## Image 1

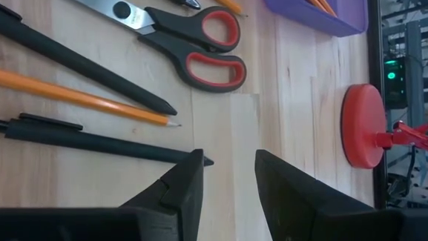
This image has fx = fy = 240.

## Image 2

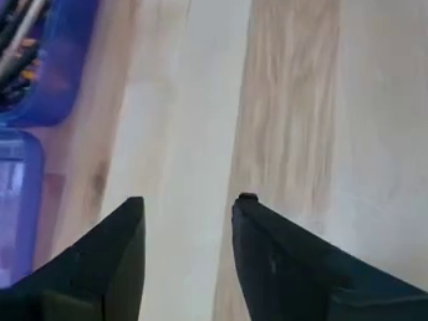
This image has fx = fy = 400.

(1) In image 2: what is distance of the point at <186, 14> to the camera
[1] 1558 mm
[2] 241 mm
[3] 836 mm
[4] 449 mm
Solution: 2
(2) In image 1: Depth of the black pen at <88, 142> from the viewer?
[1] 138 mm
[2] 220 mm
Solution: 1
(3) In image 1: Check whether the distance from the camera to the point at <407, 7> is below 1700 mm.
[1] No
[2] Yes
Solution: 1
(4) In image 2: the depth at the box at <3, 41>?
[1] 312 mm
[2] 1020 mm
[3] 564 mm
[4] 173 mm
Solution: 1
